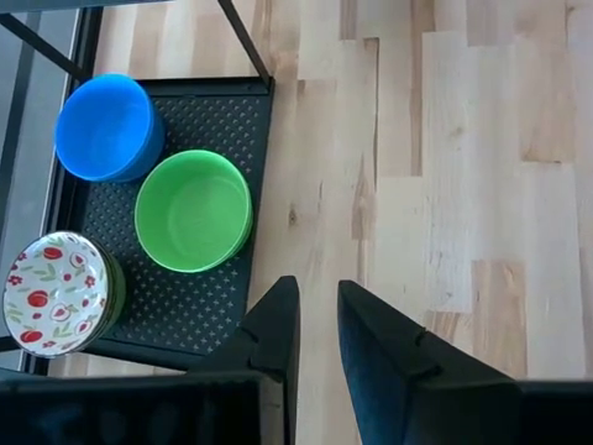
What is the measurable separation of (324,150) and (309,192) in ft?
0.155

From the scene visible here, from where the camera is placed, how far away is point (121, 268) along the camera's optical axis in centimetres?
40.9

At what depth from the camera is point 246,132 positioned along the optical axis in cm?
44.0

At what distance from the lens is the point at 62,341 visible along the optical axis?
0.387 metres

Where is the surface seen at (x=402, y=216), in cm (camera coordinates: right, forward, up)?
(10.2, 39.1, 0.5)

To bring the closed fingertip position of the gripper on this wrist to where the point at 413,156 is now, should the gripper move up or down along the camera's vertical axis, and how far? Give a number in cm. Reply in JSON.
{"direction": "up", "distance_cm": 8.5}

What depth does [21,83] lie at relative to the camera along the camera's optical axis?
5.427 ft

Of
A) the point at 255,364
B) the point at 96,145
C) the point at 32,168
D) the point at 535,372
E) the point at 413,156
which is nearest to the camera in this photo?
the point at 255,364

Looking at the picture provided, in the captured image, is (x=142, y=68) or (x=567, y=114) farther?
(x=142, y=68)

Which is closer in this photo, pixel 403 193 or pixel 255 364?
pixel 255 364

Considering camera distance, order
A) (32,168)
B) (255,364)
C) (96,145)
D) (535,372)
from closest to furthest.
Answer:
(255,364) < (535,372) < (96,145) < (32,168)

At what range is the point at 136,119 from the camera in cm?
46.2

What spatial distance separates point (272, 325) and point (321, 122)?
373 millimetres

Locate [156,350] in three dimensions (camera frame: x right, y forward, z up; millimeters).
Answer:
(-148, 416, -135)

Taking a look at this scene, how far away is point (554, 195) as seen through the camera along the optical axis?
365mm

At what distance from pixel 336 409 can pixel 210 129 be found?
320 mm

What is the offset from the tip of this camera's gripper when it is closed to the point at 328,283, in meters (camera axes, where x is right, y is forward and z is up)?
(0.024, 0.285, -0.040)

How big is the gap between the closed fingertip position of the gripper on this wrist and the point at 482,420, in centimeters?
6.9

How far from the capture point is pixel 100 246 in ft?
1.272

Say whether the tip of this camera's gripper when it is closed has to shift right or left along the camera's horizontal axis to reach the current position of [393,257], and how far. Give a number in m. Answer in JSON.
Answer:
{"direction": "right", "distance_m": 0.086}

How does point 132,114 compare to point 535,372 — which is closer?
point 535,372

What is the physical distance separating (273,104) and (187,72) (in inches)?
4.76

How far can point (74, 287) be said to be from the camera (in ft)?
1.388

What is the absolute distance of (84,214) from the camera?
18.41 inches

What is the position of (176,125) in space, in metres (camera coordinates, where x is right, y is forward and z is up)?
(-0.140, 0.461, 0.113)

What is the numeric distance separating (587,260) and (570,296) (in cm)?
3.5

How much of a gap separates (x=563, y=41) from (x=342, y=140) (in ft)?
0.747
